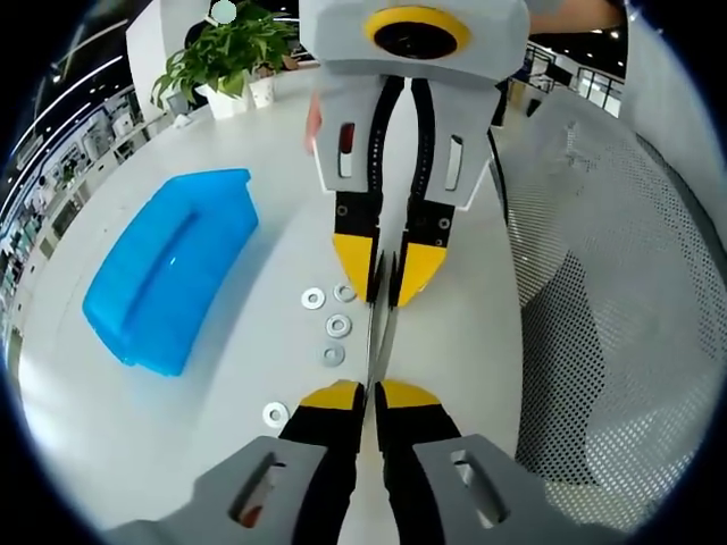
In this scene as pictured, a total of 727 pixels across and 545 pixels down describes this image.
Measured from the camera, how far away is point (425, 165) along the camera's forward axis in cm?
9.8

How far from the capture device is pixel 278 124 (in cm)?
36.8

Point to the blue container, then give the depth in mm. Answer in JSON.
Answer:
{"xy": [172, 267], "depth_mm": 108}

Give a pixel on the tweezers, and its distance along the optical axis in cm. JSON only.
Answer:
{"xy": [372, 329], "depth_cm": 14.3}

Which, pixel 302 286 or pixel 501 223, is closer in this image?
pixel 302 286

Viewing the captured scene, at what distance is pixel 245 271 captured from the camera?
6.63 inches

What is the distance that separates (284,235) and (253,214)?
0.04m

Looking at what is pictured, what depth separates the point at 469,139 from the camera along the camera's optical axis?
0.09m

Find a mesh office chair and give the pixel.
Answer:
(591,285)

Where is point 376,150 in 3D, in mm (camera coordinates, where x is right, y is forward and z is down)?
(4, 99, -57)

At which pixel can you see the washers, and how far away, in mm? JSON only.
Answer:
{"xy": [339, 325], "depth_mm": 144}

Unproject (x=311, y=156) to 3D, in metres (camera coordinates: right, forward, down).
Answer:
(-0.071, 0.272, -0.150)

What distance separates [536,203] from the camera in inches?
7.59

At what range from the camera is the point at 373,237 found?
0.12 meters

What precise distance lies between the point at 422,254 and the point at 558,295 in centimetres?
13.3

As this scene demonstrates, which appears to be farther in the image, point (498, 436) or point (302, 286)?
point (302, 286)

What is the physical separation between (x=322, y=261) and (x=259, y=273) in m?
0.05

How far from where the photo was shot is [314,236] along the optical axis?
0.19 m

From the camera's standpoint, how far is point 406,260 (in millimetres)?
119

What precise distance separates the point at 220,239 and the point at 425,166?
5.73 inches

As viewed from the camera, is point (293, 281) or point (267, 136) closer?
point (293, 281)
